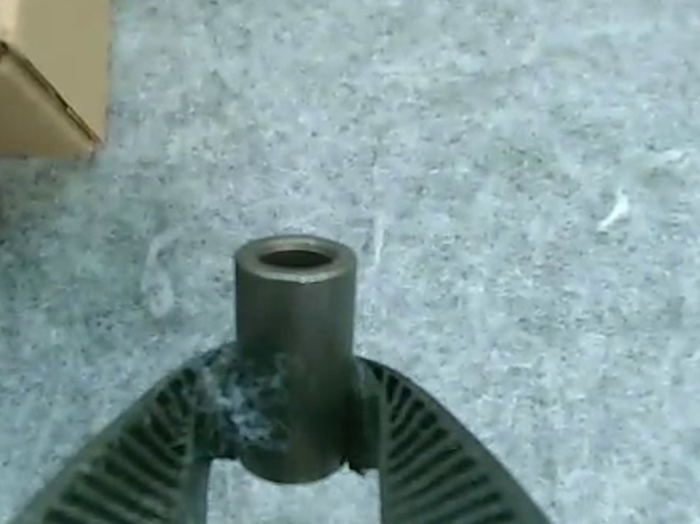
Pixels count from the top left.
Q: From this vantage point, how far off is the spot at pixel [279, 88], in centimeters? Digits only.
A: 18.4
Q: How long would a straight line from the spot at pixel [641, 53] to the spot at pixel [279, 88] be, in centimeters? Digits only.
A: 9.4
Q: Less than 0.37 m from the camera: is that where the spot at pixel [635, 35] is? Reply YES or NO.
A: YES.
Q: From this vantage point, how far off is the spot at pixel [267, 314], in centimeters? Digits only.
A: 10.4
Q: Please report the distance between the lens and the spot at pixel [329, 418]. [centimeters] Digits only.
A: 11.1
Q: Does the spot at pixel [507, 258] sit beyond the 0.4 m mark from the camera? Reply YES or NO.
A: NO.
